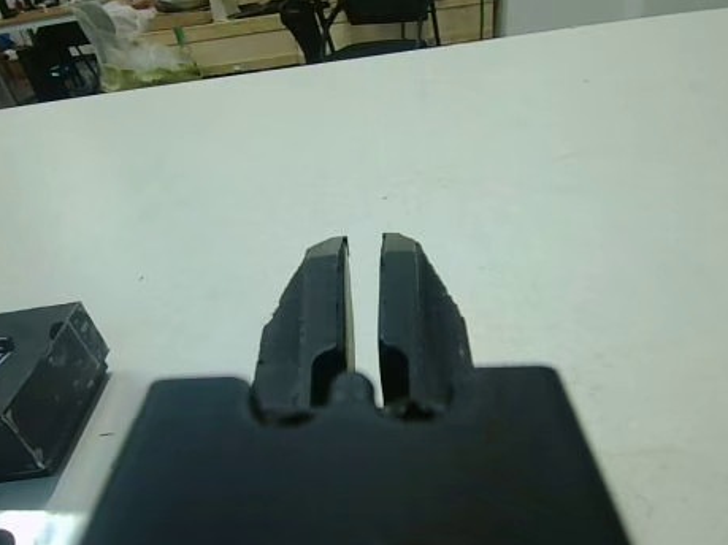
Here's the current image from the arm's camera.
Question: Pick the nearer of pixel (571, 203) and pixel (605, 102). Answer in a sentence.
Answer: The nearer one is pixel (571, 203).

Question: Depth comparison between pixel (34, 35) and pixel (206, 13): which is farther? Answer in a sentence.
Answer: Pixel (34, 35), it's more distant.

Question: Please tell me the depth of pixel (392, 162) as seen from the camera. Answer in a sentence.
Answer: It's about 326 millimeters away.

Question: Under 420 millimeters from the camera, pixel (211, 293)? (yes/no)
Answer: yes

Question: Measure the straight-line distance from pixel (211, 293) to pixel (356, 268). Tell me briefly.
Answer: About 71 millimeters apart.

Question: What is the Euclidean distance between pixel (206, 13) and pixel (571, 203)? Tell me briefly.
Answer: Just about 2917 millimeters.

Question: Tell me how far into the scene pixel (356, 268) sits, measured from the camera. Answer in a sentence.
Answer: Pixel (356, 268) sits about 227 millimeters away.

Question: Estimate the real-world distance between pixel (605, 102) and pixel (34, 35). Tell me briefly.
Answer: Best guess: 4005 millimeters.

